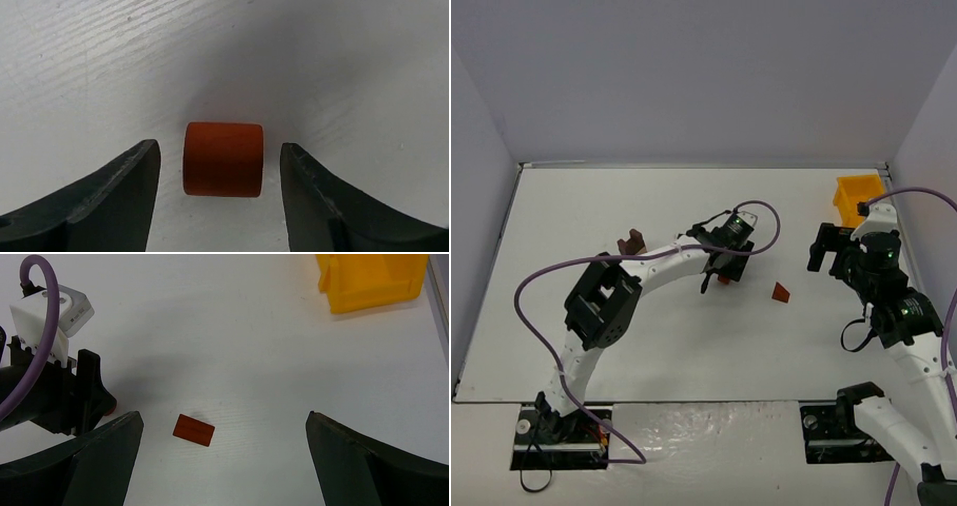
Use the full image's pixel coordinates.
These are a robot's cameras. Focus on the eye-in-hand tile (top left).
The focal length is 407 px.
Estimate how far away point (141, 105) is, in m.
0.17
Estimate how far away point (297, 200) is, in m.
0.11
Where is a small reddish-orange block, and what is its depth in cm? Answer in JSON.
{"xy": [223, 158], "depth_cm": 14.8}
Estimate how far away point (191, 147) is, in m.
0.15
